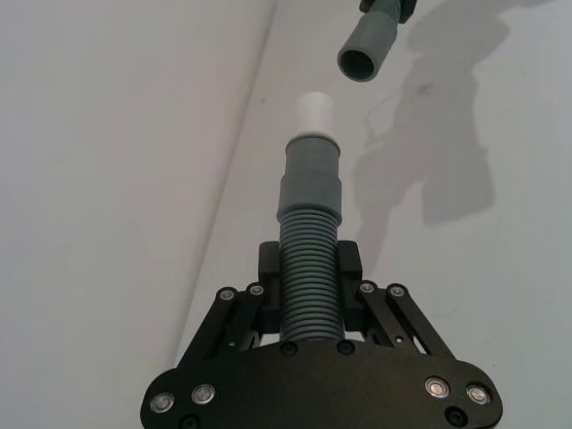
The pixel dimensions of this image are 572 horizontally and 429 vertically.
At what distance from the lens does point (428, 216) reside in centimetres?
33.2

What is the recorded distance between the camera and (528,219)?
0.948ft

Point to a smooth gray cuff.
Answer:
(311, 176)

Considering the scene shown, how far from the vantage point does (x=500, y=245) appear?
288 millimetres

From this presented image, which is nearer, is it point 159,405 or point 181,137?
point 159,405

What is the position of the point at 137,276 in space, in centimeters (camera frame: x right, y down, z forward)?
(-15.4, 6.4, 42.4)

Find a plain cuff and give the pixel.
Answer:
(366, 51)

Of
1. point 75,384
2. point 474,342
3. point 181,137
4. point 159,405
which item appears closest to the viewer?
point 159,405

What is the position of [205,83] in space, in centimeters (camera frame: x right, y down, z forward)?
(-11.2, -18.1, 55.9)

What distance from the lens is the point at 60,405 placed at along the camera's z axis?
13.82 inches

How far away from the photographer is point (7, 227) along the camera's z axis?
32.8 centimetres

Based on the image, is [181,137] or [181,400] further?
[181,137]

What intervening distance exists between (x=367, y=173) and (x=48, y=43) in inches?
13.02

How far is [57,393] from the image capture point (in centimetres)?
35.0

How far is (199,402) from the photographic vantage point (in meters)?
0.084

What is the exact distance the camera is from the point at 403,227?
337 mm

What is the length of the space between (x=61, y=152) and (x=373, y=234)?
0.295 meters

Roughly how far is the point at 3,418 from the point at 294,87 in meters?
0.472

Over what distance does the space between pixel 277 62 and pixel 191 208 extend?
285 mm
